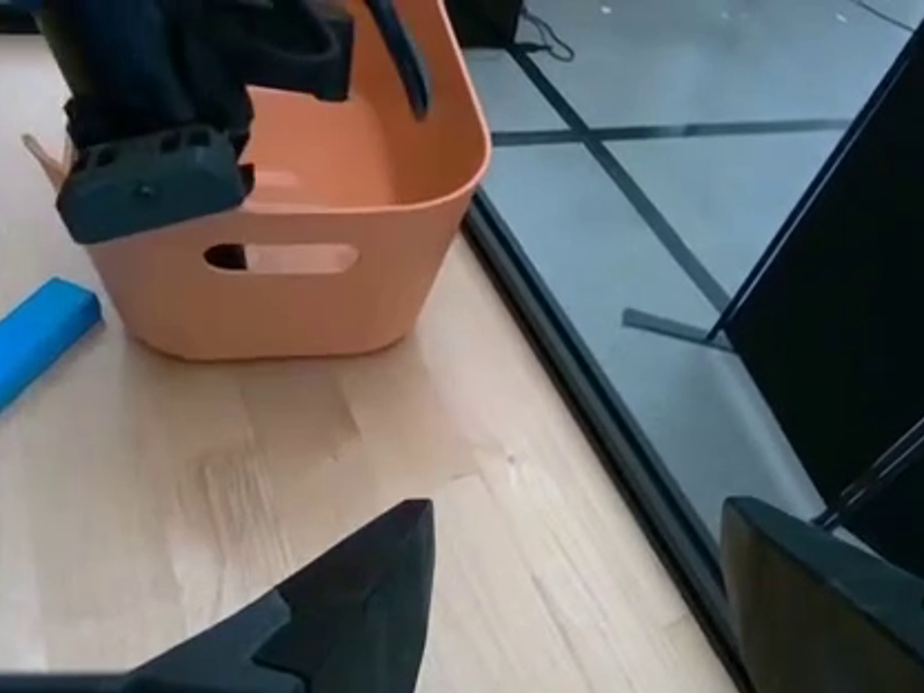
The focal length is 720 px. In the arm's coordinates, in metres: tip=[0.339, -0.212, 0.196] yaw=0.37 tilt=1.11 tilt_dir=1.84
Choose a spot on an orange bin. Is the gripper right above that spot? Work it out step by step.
Orange bin: at (349, 218)
Where the gripper would land: below the picture
Offset right in the picture ≈ -0.060 m
Offset up in the picture ≈ 0.185 m
Picture right, in the arm's axes = (cos(yaw), sin(yaw)) = (cos(0.37), sin(0.37)) = (0.932, 0.362)
Picture up, in the arm's axes = (-sin(yaw), cos(yaw)) = (-0.362, 0.932)
Move = offset right × picture right + offset up × picture up = -0.060 × (0.932, 0.362) + 0.185 × (-0.362, 0.932) = (-0.123, 0.151) m
Target = tip + move = (0.339, -0.212) + (-0.123, 0.151) = (0.216, -0.061) m
Length of the move = √((-0.123)² + 0.151²) = 0.195 m
Lined up (within 0.02 m)? 0.195 ≥ 0.02, so no
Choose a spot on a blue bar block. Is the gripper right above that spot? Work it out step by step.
Blue bar block: at (23, 345)
Where the gripper would land: below the picture
Offset right in the picture ≈ -0.201 m
Offset up in the picture ≈ 0.176 m
Picture right, in the arm's axes = (cos(yaw), sin(yaw)) = (cos(0.37), sin(0.37)) = (0.932, 0.362)
Picture up, in the arm's axes = (-sin(yaw), cos(yaw)) = (-0.362, 0.932)
Move = offset right × picture right + offset up × picture up = -0.201 × (0.932, 0.362) + 0.176 × (-0.362, 0.932) = (-0.251, 0.091) m
Target = tip + move = (0.339, -0.212) + (-0.251, 0.091) = (0.088, -0.121) m
Length of the move = √((-0.251)² + 0.091²) = 0.267 m
Lined up (within 0.02 m)? 0.267 ≥ 0.02, so no
